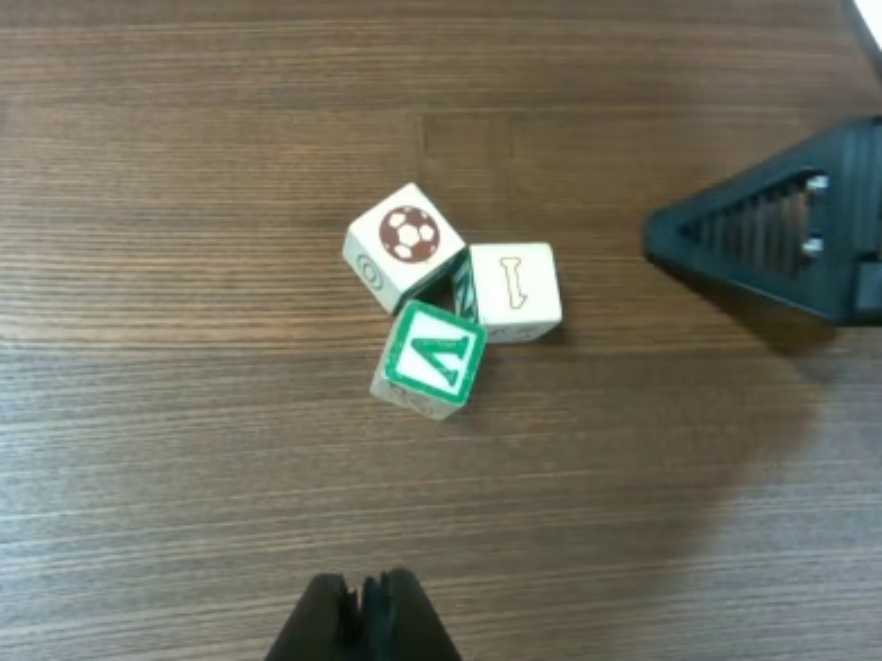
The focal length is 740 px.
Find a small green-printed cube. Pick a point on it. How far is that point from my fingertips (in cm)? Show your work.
Where the fingertips would meet: pixel (359, 612), depth ≈ 9.5 cm
Small green-printed cube: pixel (427, 366), depth ≈ 24.4 cm
Ahead = object depth - fingertip depth = 24.4 - 9.5 = 14.9 cm
Right of the fingertips ≈ 2.1 cm
Down from the fingertips ≈ -2.9 cm
Straight-line distance = √(ahead² + right² + down²) = √(14.9² + 2.1² + (-2.9)²) = 15.3 cm
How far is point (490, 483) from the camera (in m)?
0.27
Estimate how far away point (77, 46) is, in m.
0.29
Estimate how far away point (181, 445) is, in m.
0.26
